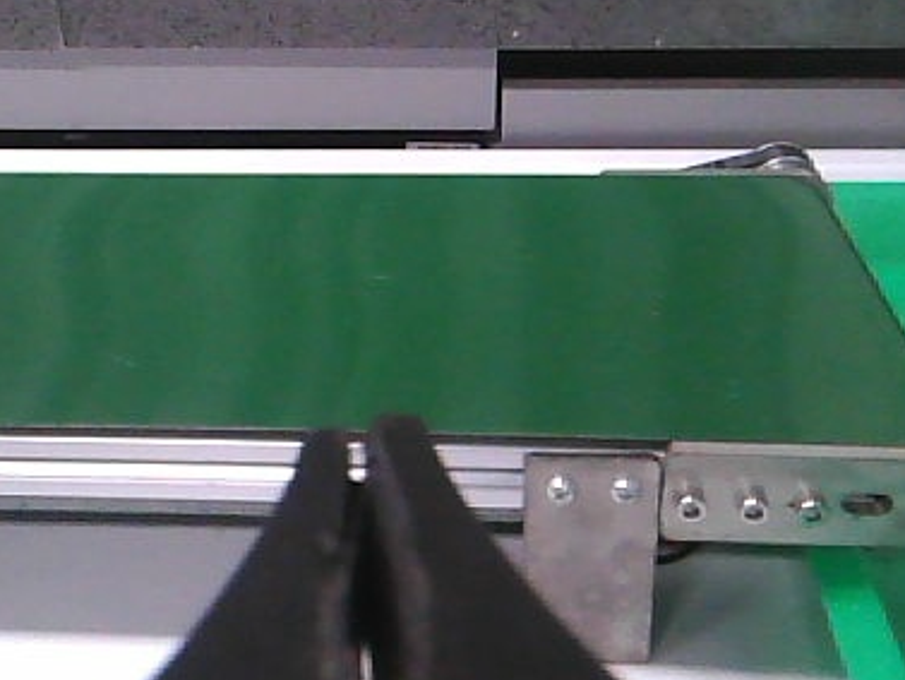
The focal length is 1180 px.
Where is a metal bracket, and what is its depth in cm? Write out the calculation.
Position in the image: (591, 505)
Endpoints: (526, 557), (654, 557)
Size in the image = 654 - 526 = 128 px
True size ≈ 3.2 cm
Distance = focal length × true size / size in the image = 1180 × 3.2 / 128 = 29.5 cm
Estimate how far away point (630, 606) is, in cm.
31.2
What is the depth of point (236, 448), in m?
0.302
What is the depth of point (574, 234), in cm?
38.9
